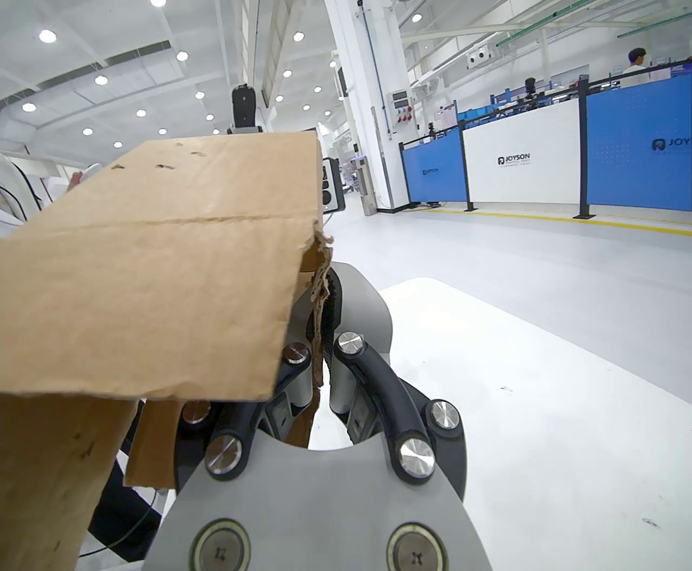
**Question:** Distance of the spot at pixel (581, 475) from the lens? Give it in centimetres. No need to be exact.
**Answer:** 23 cm

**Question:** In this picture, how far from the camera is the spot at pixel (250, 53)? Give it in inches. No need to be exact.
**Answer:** 146 in

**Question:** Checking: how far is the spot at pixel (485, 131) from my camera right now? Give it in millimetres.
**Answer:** 2774 mm

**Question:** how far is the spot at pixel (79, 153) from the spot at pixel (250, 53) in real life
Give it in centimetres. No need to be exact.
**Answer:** 396 cm

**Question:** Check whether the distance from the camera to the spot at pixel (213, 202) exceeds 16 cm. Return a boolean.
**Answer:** false

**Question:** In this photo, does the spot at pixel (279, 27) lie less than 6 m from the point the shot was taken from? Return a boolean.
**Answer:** true

